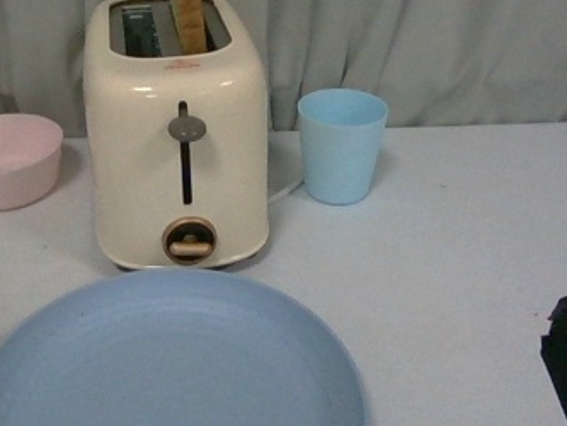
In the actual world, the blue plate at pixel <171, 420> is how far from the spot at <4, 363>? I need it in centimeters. 10.8
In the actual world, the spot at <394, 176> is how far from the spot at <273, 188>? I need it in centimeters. 11.9
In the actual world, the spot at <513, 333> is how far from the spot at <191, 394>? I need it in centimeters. 22.5
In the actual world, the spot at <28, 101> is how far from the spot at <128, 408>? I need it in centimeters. 35.7
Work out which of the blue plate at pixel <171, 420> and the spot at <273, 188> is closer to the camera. blue plate at pixel <171, 420>
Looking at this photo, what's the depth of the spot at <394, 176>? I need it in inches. 25.9
